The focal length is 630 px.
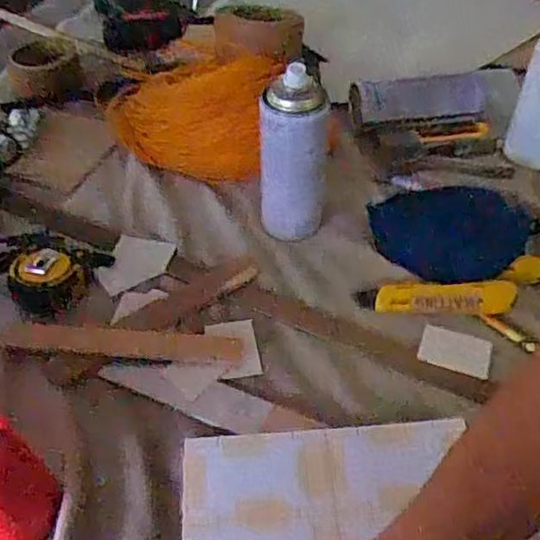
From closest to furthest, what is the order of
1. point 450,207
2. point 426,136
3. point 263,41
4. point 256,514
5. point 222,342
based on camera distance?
point 256,514
point 222,342
point 450,207
point 426,136
point 263,41

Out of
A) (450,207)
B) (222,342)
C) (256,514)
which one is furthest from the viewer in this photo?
(450,207)

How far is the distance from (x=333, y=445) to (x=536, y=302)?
0.25 m

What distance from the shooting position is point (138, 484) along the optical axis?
19.21 inches

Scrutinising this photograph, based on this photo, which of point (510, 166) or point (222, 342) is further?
point (510, 166)

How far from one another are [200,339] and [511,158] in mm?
458

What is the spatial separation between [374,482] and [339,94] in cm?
83.2

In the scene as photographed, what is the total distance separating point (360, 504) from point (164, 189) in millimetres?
424

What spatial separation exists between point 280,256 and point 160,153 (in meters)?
0.21

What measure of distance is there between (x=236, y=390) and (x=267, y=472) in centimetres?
8.4

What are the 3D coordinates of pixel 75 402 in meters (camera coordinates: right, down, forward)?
(-0.161, 0.110, 0.528)

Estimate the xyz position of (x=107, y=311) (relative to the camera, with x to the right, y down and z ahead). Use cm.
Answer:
(-15.3, 3.9, 59.9)

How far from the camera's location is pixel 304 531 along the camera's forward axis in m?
0.45

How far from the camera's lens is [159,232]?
2.252 feet

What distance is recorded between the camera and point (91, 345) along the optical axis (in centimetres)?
56.5

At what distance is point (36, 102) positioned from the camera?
81.7cm

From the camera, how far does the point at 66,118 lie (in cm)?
82.4

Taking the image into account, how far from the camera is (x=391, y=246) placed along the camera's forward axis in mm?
675

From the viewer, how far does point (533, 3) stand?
1041 mm

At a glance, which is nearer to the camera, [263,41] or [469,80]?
[469,80]

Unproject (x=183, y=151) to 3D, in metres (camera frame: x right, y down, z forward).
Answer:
(-0.100, -0.137, 0.734)

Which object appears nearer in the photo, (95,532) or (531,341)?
(95,532)

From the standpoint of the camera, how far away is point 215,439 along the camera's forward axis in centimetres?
50.2
